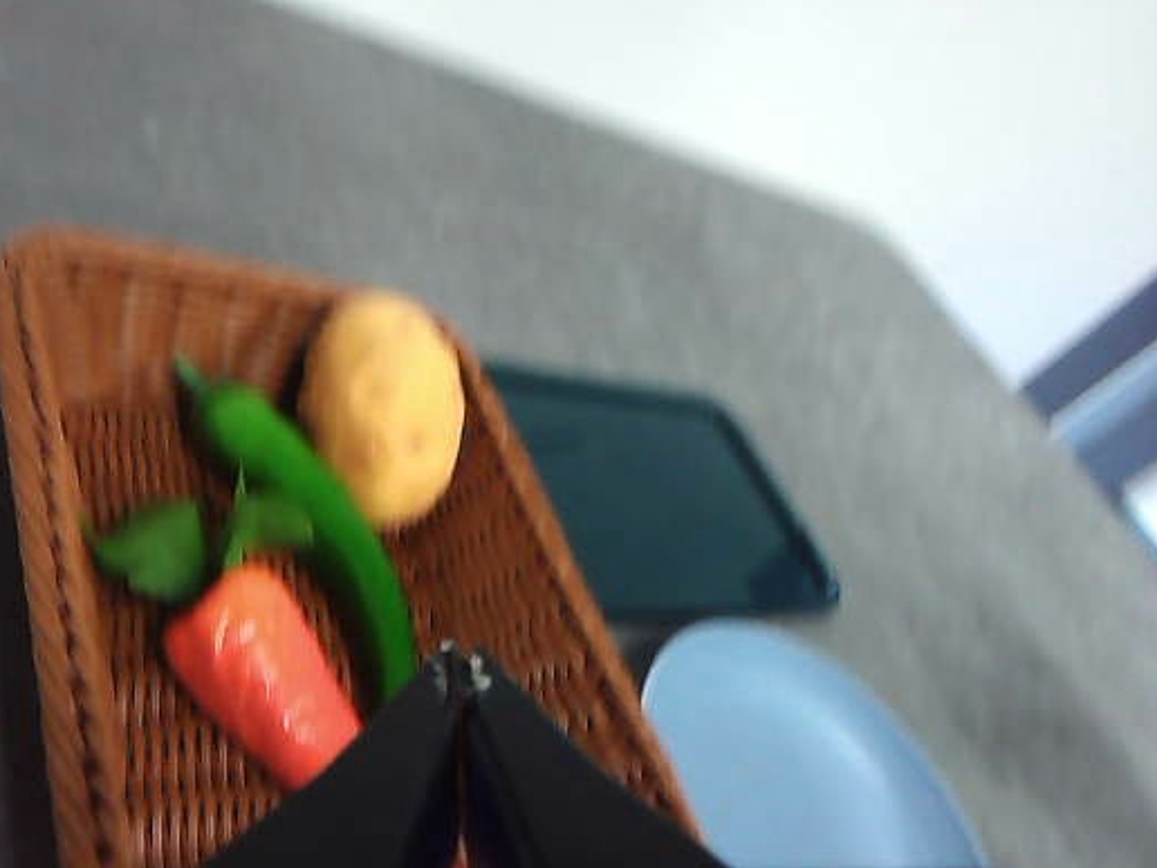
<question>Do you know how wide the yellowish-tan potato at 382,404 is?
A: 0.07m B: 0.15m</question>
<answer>A</answer>
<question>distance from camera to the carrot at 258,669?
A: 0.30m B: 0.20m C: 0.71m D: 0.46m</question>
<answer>A</answer>
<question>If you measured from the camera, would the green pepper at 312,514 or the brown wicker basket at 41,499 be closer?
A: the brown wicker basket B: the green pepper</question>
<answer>A</answer>
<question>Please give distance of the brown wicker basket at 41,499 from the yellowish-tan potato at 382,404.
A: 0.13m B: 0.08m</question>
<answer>A</answer>
